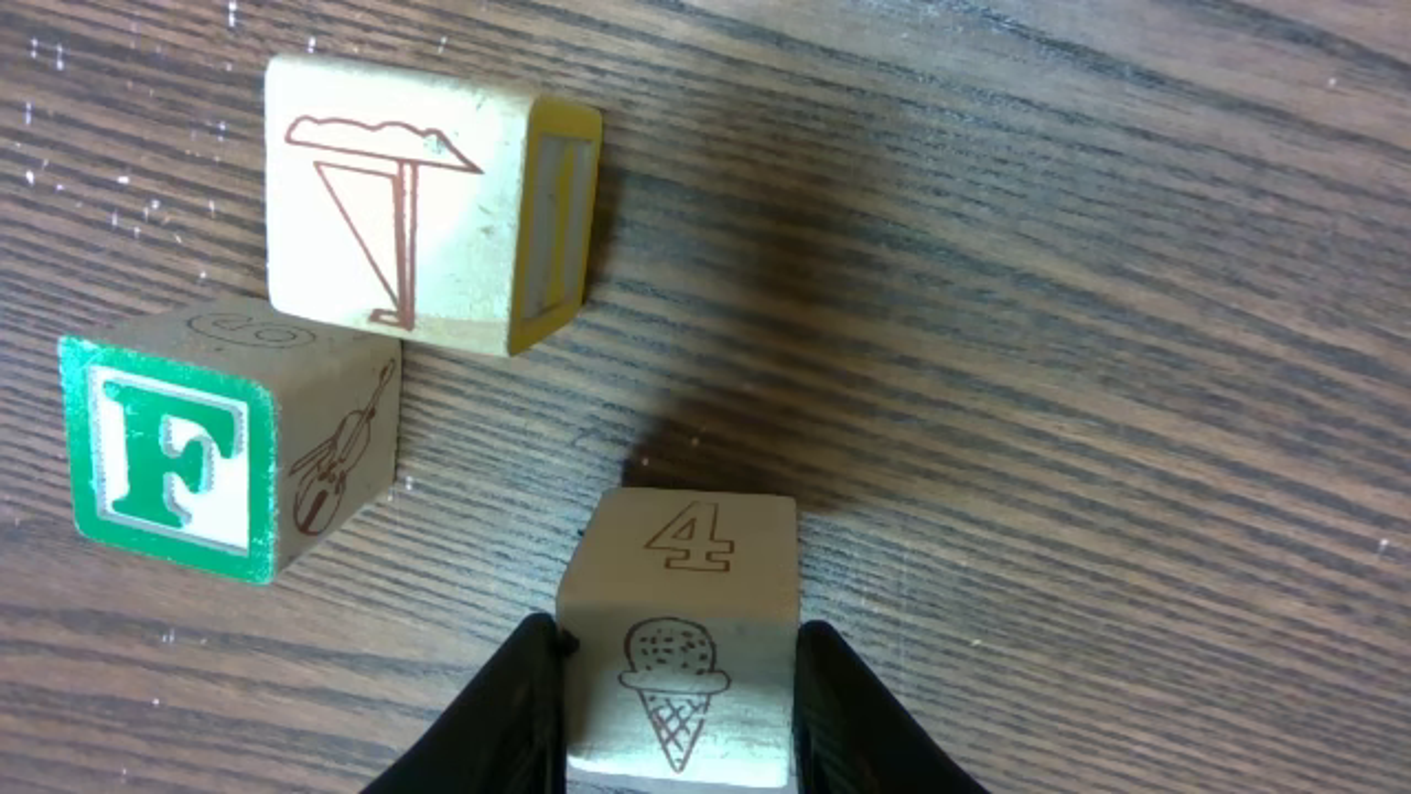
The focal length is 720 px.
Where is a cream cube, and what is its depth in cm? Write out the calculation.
Location: (677, 592)
Endpoints: (566, 630), (795, 643)
Apparent size = sqrt((795 - 566)^2 + (643 - 630)^2) = 229 px
Actual size ≈ 2.8 cm
Distance from the camera = focal length * actual size / apparent size = 720 * 2.8 / 229 = 8.8 cm
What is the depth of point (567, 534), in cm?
12.3
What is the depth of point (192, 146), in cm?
11.2
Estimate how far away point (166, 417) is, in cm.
9.1
